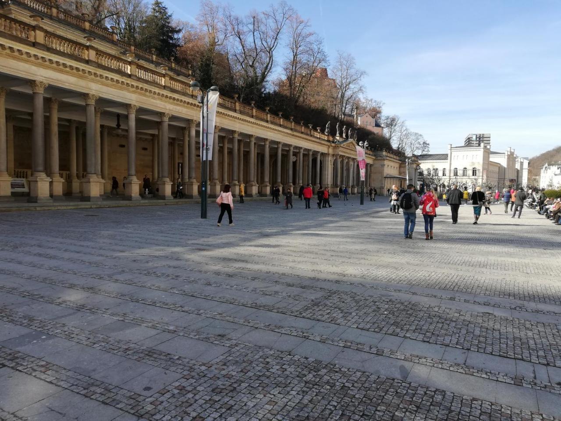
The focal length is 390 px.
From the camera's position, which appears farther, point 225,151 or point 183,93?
point 225,151

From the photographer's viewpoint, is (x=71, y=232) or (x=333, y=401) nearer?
(x=333, y=401)

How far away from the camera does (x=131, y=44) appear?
29828mm

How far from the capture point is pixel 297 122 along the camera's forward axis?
185ft

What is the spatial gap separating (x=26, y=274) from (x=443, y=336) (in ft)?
19.8

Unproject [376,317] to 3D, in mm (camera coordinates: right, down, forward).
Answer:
(1108, 1235, 4492)

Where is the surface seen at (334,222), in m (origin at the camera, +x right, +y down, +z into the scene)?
(2.30, 0.53, 16.50)

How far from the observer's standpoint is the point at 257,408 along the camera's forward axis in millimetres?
2613

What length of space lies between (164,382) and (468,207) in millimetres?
37895

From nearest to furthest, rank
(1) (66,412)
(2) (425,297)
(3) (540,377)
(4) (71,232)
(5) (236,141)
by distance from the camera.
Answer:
(1) (66,412), (3) (540,377), (2) (425,297), (4) (71,232), (5) (236,141)

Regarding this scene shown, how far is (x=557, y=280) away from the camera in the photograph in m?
6.55

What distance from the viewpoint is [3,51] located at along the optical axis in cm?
1670

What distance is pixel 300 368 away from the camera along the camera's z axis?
10.5 feet

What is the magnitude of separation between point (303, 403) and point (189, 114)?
91.7ft

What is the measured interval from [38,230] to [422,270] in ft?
34.0

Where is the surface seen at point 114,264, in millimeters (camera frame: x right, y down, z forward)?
(-2983, 971, 6961)

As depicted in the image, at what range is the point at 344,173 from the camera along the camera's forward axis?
57688 mm

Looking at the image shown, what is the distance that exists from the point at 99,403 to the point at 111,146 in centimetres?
3176

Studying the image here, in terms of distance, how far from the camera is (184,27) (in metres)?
54.8

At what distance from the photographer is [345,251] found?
9047 millimetres

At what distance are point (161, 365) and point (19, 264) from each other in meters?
5.03

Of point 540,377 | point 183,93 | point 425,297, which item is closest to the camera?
point 540,377

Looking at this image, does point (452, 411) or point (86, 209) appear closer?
point (452, 411)
